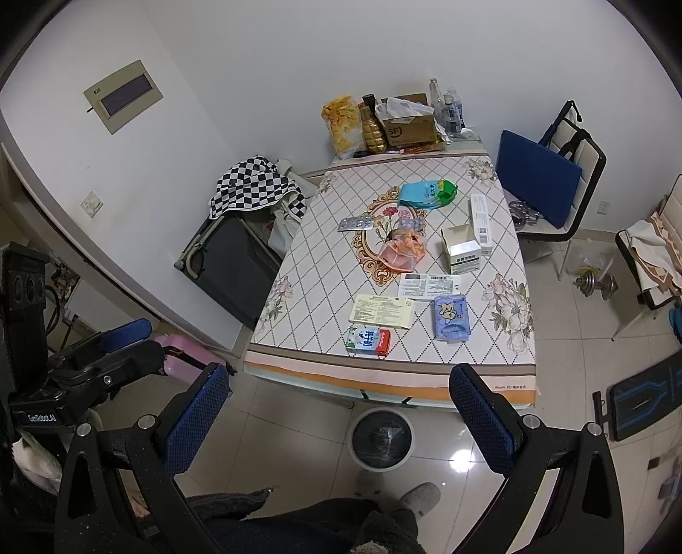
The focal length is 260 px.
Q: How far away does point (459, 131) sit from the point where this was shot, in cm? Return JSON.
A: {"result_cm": 88.9}
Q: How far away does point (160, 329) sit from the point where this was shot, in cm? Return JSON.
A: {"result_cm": 201.0}
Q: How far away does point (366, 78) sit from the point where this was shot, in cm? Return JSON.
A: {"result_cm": 87.5}
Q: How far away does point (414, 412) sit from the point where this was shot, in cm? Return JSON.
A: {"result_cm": 106.0}
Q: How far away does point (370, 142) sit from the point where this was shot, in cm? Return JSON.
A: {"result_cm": 97.6}
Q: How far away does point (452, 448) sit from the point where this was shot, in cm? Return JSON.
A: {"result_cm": 90.5}
